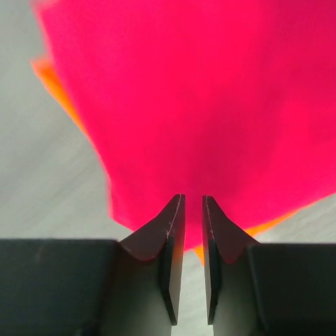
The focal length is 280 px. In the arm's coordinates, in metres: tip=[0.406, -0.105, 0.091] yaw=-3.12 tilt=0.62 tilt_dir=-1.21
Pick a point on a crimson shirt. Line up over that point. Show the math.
Crimson shirt: at (238, 105)
Where the gripper would land: (210, 171)
Error right in the picture: about 0.017 m
Error up in the picture: about 0.048 m
Picture right, in the arm's axes = (cos(yaw), sin(yaw)) = (cos(-3.12), sin(-3.12)) = (-1.000, -0.022)
Picture up, in the arm's axes = (-sin(yaw), cos(yaw)) = (0.022, -1.000)
Move = error right * picture right + error up * picture up = 0.017 * (-1.000, -0.022) + 0.048 * (0.022, -1.000) = (-0.016, -0.048) m
Goal = tip + move = (0.406, -0.105) + (-0.016, -0.048) = (0.390, -0.153) m
Distance to move = sqrt((-0.016)^2 + (-0.048)^2) = 0.051 m
Already lined up (within 0.02 m)? 0.051 >= 0.02, so no
